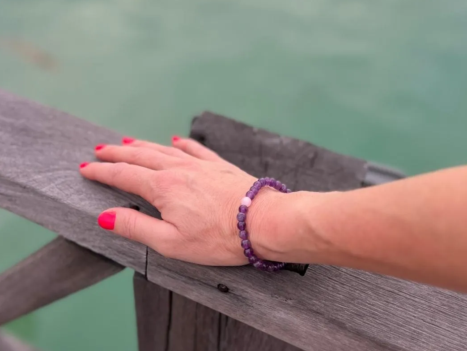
**Question:** By how much does the camera's distance to the point at (92, 259) exceed its distance to the amethyst bracelet near (244, 229)? (in centimeters) Number only.
**Answer:** 10.4

**Question:** Camera-to-point at (345, 206) range? (in centimeters) Number only.
**Answer:** 47.6

**Question:** Checking: how far is the point at (236, 200) from my camera right now? (in centimeters) Number only.
**Answer:** 53.9

